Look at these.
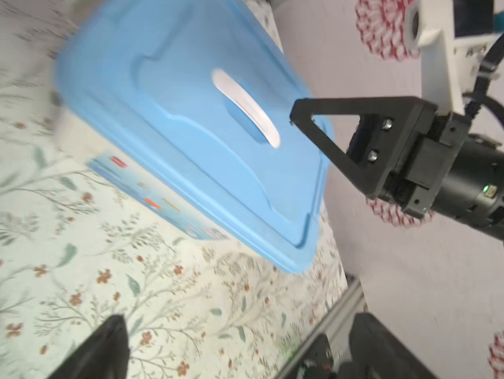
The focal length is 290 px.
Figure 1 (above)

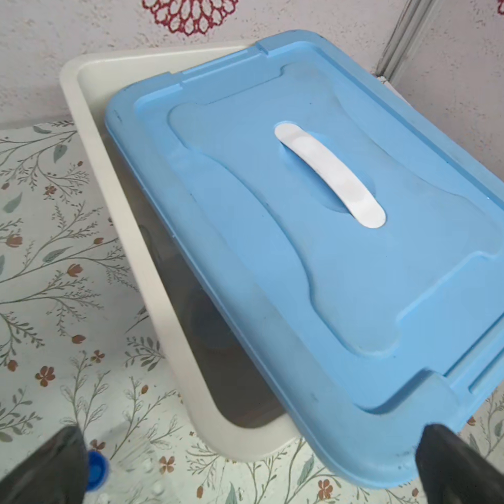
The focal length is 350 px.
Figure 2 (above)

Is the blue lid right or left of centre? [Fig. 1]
left
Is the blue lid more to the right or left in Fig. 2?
right
